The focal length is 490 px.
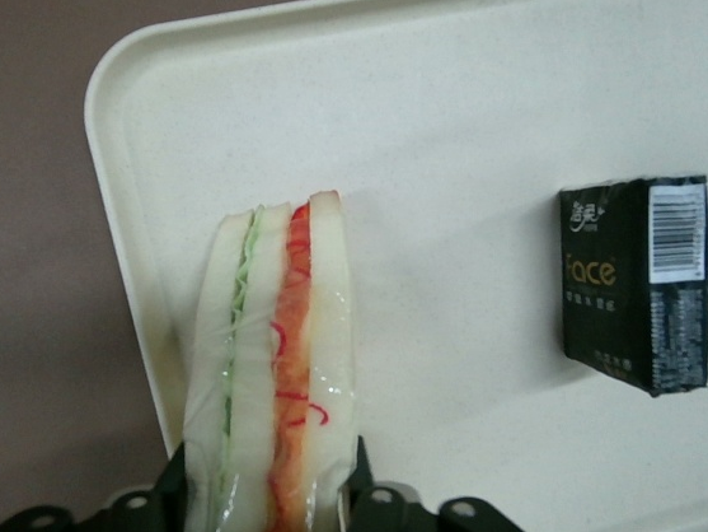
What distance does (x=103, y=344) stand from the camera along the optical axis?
0.638ft

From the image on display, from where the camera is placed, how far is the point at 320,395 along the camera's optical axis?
13.2cm

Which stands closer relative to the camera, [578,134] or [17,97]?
[17,97]

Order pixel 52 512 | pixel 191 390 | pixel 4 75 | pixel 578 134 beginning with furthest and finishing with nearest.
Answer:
pixel 578 134 → pixel 4 75 → pixel 191 390 → pixel 52 512

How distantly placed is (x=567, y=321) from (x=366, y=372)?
8.9 centimetres

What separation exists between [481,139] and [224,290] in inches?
4.97

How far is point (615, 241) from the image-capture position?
0.179 metres

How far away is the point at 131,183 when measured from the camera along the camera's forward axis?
0.192m

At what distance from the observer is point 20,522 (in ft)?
0.327

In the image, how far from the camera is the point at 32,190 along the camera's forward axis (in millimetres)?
189

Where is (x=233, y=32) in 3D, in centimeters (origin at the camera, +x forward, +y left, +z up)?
(19.4, 4.8, 9.3)

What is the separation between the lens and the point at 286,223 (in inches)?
6.60

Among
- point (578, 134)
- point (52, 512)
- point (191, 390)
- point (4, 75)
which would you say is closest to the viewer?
point (52, 512)

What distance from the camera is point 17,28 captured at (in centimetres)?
18.6

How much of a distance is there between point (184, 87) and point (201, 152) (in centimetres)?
2.6

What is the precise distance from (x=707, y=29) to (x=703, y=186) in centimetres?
10.9

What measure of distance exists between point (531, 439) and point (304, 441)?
0.134 m

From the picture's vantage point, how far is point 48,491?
0.194 meters

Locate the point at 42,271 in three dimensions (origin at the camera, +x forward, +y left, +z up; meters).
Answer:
(0.191, 0.123, -0.002)

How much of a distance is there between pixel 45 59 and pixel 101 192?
55mm

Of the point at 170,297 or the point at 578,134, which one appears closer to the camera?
the point at 170,297

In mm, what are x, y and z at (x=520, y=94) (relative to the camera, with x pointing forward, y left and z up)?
(212, -71, 73)
